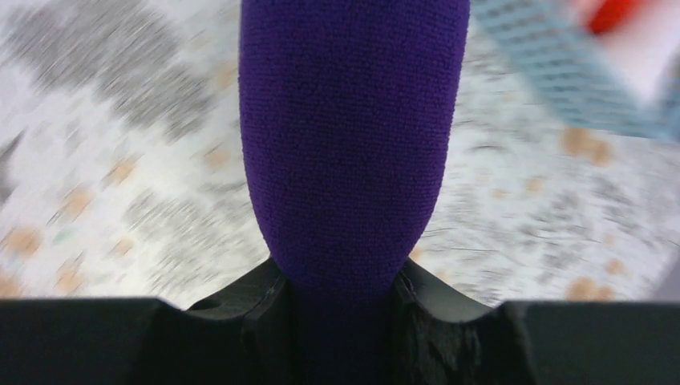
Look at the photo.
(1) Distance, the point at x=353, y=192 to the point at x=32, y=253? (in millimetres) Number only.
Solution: 258
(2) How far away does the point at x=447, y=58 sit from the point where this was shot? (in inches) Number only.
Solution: 3.2
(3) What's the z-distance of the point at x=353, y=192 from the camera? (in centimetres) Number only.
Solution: 8.5
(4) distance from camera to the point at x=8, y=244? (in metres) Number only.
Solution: 0.225
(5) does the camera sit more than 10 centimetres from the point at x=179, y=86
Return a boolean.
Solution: true
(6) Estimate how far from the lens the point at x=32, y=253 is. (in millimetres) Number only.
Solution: 230
